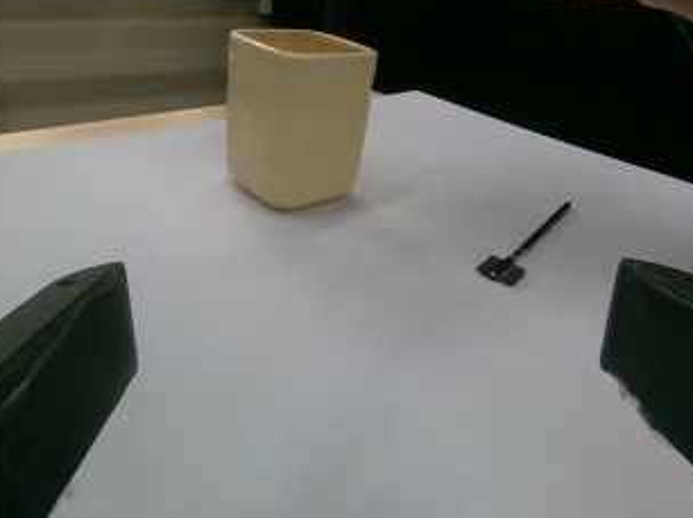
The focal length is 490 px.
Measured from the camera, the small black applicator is 34.7cm away.
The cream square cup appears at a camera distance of 31.2cm.
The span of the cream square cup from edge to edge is 9.8cm.
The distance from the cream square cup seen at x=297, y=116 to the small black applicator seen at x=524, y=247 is 18.2cm.
